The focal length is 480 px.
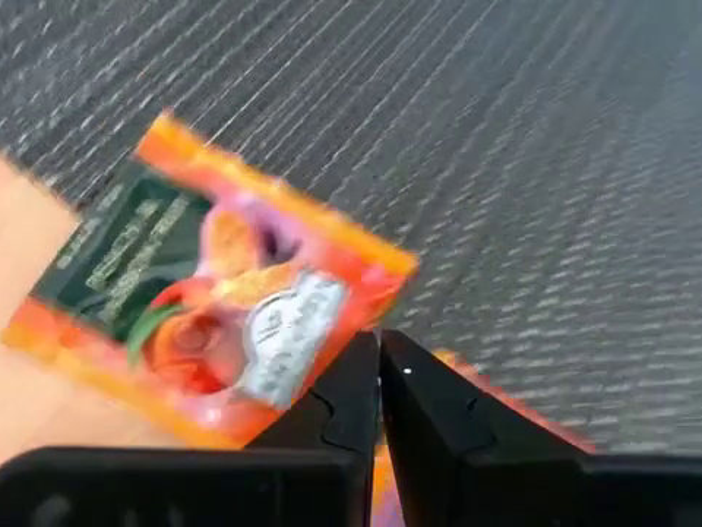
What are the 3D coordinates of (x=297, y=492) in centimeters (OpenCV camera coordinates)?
(-0.4, 1.7, 3.6)

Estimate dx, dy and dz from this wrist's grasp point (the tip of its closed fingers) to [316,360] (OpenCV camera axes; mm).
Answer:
(-11, 2, 2)

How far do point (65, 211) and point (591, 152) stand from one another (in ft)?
0.541

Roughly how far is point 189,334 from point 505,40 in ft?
0.490

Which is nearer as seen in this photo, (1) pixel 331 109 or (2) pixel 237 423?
(2) pixel 237 423

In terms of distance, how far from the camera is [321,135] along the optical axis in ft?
0.459

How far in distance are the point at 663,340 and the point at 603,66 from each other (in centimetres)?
10.2

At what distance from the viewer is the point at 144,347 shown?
0.105 m

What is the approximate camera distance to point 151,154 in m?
0.119

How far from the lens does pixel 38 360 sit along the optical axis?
0.099 m

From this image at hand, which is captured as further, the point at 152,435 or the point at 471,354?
the point at 471,354

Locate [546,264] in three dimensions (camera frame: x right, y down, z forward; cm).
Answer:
(5.9, 0.0, 14.8)

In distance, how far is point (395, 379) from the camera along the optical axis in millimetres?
82

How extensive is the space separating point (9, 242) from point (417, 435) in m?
0.102

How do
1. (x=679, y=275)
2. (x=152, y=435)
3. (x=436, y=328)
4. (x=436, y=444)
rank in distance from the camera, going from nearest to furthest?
(x=436, y=444), (x=152, y=435), (x=436, y=328), (x=679, y=275)

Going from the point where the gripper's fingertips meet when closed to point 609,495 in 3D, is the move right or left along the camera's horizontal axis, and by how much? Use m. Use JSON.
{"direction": "right", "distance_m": 0.017}

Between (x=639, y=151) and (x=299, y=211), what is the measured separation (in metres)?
0.130

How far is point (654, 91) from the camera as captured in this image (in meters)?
0.186

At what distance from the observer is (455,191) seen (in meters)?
0.147

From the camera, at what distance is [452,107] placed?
158mm

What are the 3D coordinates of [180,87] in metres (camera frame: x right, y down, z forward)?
(-0.049, -0.050, 0.132)

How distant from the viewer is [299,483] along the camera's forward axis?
35 mm

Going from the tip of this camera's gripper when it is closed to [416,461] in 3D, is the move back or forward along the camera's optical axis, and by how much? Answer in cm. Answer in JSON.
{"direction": "back", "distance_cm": 3.7}

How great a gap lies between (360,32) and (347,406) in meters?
0.131

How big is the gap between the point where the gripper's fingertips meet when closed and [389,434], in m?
0.025

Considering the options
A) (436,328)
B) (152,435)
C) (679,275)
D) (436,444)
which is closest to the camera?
(436,444)

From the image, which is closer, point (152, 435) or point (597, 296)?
point (152, 435)
